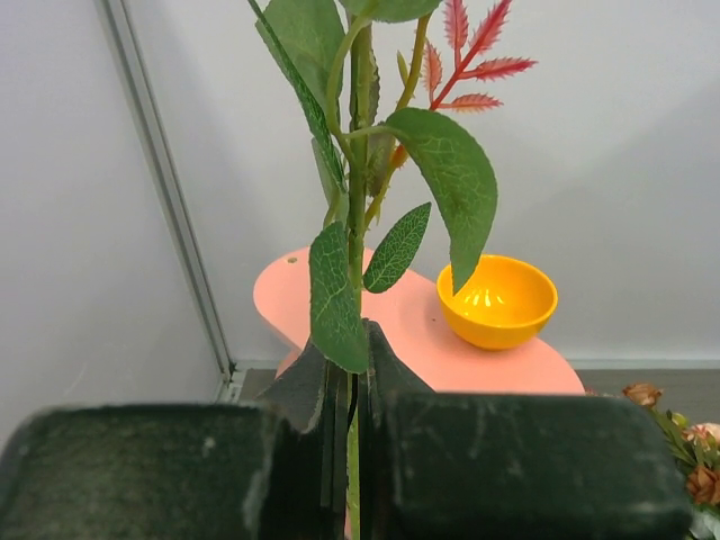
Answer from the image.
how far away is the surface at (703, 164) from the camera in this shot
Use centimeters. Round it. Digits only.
66

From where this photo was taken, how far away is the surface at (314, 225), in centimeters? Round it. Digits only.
75

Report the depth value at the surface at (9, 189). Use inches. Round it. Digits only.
16

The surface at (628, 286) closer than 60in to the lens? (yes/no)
Yes.

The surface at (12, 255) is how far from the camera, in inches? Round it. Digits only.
16

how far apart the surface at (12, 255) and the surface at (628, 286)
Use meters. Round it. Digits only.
0.90

